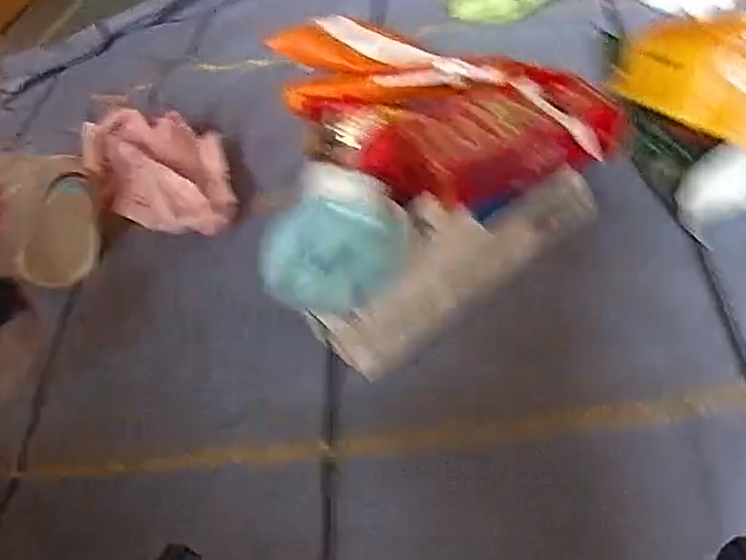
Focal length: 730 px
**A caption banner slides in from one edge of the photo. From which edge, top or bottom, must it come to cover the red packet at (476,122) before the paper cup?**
top

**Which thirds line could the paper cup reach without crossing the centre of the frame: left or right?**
left

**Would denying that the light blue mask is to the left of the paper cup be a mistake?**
no

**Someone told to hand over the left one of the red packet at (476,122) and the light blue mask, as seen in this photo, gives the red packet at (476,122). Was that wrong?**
yes

